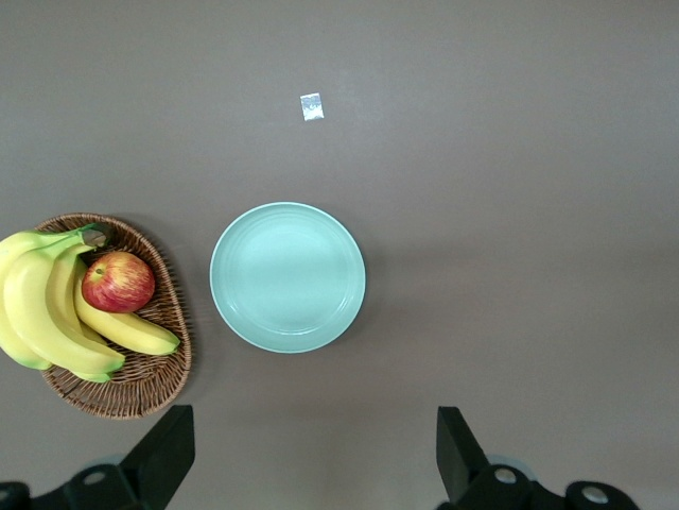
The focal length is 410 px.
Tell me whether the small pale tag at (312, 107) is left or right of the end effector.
left
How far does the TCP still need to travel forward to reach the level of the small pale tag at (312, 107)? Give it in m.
0.359
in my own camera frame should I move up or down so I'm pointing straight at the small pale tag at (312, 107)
up
